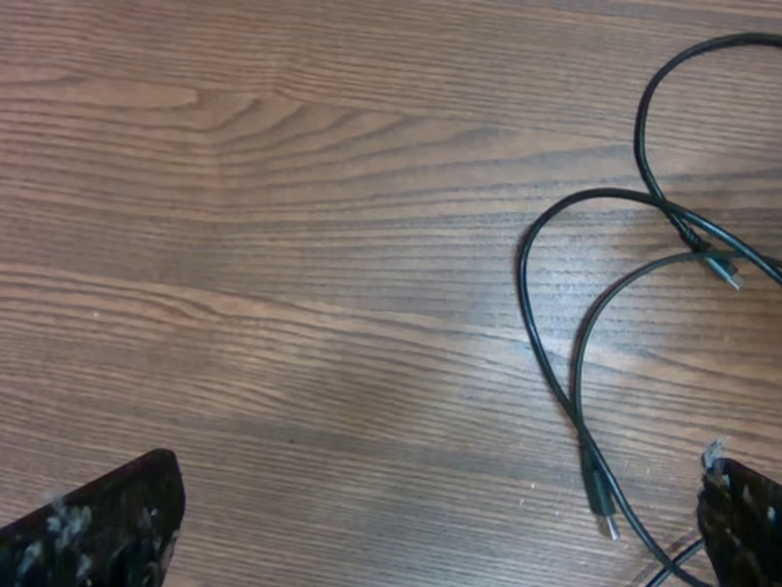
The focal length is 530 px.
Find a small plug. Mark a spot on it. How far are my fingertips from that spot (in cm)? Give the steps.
Where the fingertips would meet: at (442, 482), depth ≈ 9.5 cm
Small plug: at (600, 498), depth ≈ 29.1 cm
Forward = object depth − fingertip depth = 29.1 − 9.5 = 19.6 cm
Right of the fingertips ≈ 8.5 cm
Down from the fingertips ≈ 7.9 cm
Distance = √(forward² + right² + down²) = √(19.6² + 8.5² + 7.9²) = 22.8 cm
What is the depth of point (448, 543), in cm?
29.2
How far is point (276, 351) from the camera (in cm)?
30.8
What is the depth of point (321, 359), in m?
0.306
